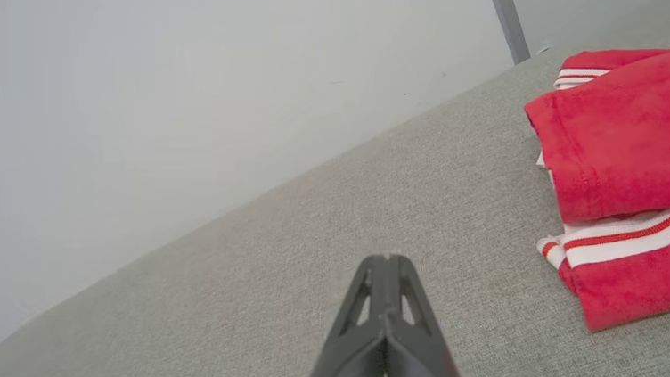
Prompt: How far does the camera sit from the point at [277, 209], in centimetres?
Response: 44.2 centimeters

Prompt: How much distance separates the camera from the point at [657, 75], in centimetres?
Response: 22.8 centimeters

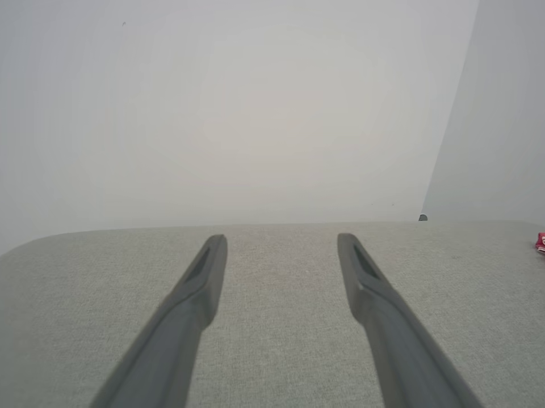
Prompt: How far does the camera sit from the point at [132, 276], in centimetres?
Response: 37.0 centimeters

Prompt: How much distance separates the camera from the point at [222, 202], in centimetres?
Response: 76.5 centimeters

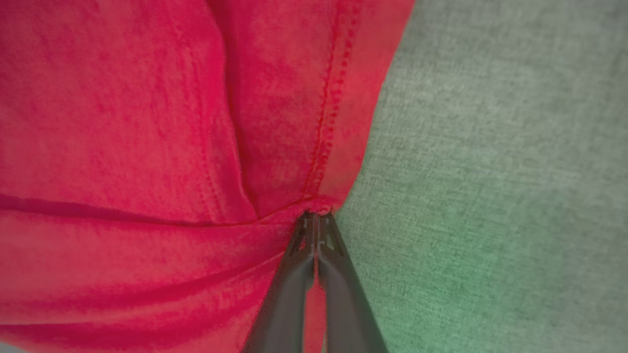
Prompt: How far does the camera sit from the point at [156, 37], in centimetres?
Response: 7.5 centimeters

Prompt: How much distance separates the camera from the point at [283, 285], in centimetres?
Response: 6.3 centimeters

